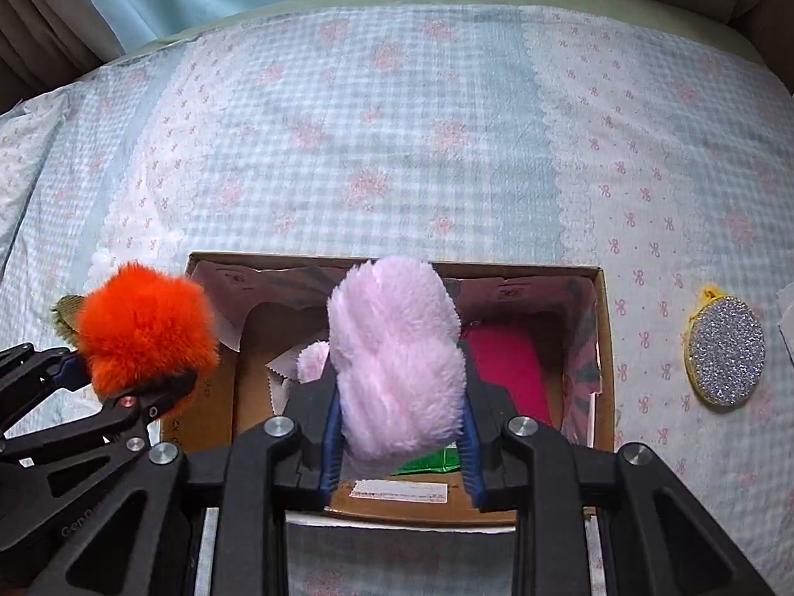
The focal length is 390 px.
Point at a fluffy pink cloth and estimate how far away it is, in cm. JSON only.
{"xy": [394, 352], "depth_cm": 9.3}
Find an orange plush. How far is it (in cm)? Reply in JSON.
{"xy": [145, 326], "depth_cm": 13.4}
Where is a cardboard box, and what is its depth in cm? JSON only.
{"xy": [232, 400], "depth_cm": 32.4}
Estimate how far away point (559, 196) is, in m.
0.363
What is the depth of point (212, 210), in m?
0.423
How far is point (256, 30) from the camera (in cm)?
54.4
